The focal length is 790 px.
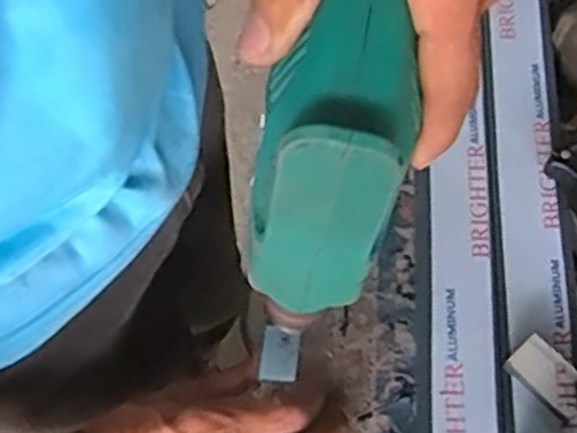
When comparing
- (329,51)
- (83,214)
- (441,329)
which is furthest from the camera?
(441,329)

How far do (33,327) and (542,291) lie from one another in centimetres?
29.8

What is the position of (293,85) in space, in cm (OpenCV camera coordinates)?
(0.2, -4.6, 28.9)

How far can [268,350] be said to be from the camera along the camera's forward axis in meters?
0.505

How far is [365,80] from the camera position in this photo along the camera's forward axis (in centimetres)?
27.8

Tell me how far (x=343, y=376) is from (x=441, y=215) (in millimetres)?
122

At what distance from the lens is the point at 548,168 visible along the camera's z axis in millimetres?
515

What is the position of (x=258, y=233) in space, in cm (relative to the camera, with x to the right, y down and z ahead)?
(-1.2, 0.8, 34.5)

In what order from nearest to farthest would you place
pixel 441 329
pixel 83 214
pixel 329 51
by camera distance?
pixel 329 51, pixel 83 214, pixel 441 329

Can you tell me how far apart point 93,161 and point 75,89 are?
4.2 cm

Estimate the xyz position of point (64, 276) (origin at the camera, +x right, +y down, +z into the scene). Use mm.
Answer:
(-120, 33, 456)

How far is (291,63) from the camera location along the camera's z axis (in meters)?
0.294

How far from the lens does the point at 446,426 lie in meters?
0.448

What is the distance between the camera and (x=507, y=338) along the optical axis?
1.544ft

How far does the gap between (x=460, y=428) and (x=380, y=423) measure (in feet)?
0.178

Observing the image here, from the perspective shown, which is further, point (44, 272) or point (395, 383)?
point (395, 383)

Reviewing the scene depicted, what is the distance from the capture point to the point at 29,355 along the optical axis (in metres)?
0.467

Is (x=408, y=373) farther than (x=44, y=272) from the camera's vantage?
Yes

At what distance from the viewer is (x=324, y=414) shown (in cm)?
44.9

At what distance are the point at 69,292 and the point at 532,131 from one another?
1.034 ft

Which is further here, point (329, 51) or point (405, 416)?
point (405, 416)

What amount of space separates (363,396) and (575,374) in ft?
0.429

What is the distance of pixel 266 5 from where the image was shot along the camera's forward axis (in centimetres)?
29.1
